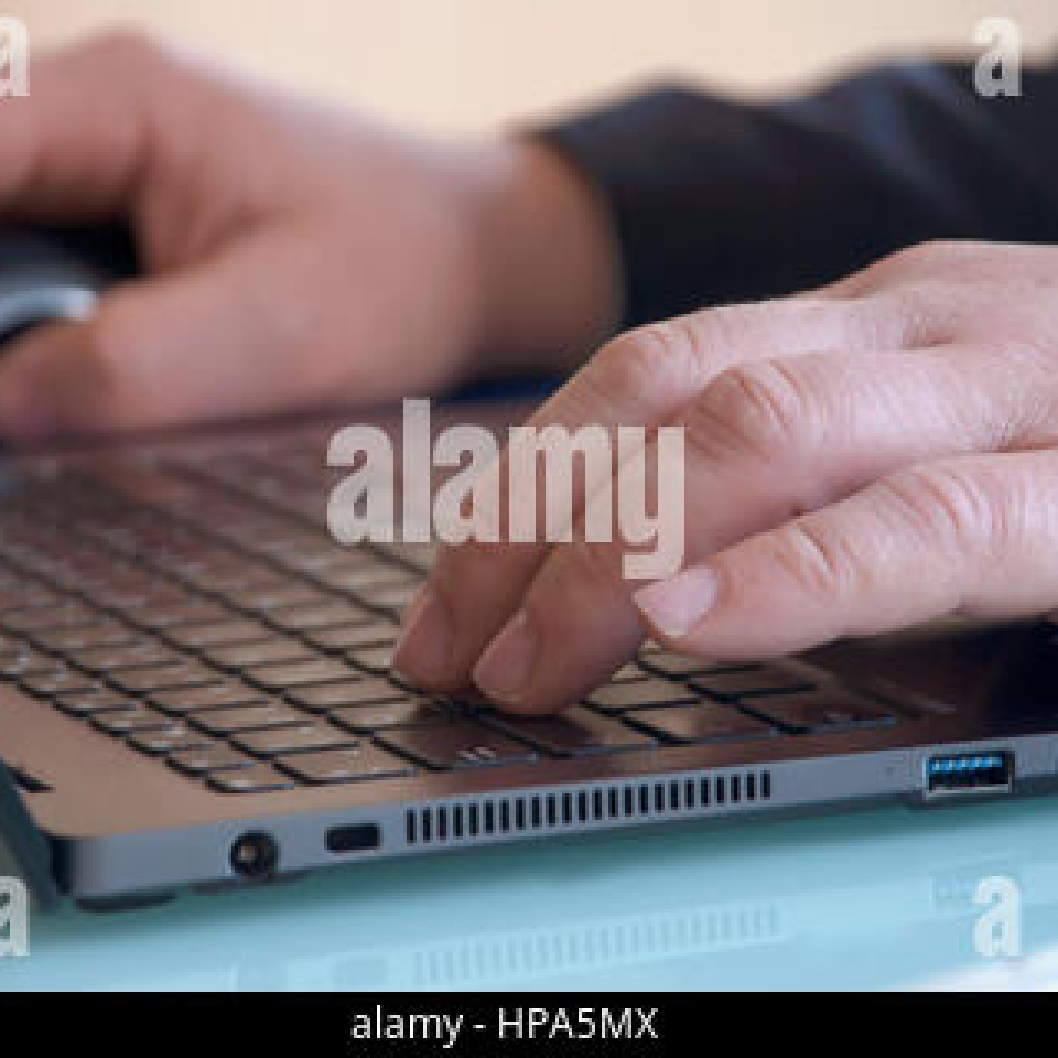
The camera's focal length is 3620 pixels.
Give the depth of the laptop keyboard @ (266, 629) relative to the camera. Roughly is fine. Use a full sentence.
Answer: The camera sees the laptop keyboard @ (266, 629) at a depth of 68 cm.
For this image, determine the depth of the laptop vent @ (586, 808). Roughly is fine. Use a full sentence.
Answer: The z-distance from the camera to the laptop vent @ (586, 808) is 57 cm.
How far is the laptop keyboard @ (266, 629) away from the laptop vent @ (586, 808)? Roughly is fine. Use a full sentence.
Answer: The 3D distance between the laptop keyboard @ (266, 629) and the laptop vent @ (586, 808) comes to 13 cm.
